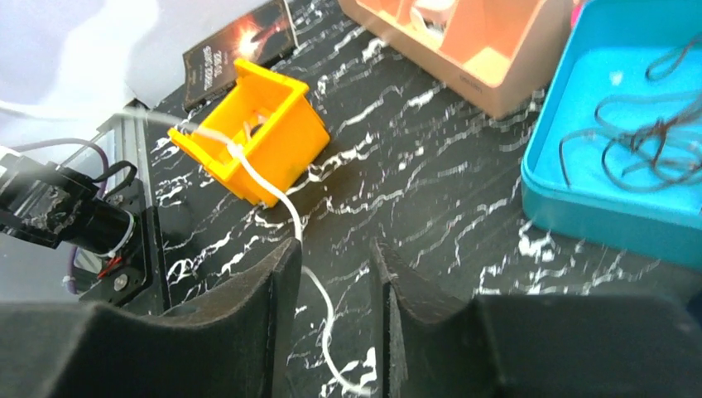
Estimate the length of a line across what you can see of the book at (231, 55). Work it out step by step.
Actual size: about 20.7 cm
Edge pixels: (186, 83), (291, 20)
Apparent size = sqrt((291 - 186)^2 + (83 - 20)^2) = 122 px
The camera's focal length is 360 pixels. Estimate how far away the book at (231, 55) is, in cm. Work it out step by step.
Distance = focal length * actual size / apparent size = 360 * 20.7 / 122 = 61.1 cm
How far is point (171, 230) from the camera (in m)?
0.441
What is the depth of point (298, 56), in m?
0.518
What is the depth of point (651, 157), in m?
0.253
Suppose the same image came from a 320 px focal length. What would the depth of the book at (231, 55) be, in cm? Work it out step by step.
Distance = focal length * actual size / apparent size = 320 * 20.7 / 122 = 54.3 cm
